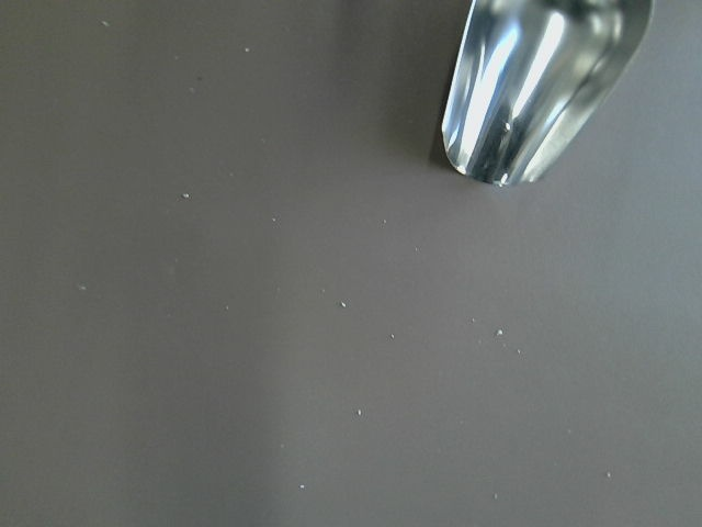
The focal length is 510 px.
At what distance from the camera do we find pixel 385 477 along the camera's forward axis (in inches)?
13.02

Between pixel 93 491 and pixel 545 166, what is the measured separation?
0.351m

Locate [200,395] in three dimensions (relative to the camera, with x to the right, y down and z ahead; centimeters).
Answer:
(-9.7, 8.6, 32.4)

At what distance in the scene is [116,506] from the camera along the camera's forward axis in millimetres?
322

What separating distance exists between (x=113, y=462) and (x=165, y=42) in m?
0.269

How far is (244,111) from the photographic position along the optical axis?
324 millimetres

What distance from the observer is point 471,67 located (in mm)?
303

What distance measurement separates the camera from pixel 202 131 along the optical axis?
32.3cm

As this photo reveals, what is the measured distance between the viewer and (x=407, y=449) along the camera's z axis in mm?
331

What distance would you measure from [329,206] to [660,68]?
0.240m

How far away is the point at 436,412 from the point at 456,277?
0.293ft

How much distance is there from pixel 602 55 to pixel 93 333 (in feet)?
1.169

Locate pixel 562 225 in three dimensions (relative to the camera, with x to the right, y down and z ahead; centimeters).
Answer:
(13.8, -2.4, 33.5)

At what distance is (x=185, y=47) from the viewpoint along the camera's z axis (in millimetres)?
322

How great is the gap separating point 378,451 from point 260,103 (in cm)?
23.7

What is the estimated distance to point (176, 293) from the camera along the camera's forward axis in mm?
323

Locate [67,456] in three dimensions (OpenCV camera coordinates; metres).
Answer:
(-0.180, 0.123, 0.320)

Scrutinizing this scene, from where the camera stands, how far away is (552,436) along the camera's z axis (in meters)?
0.336
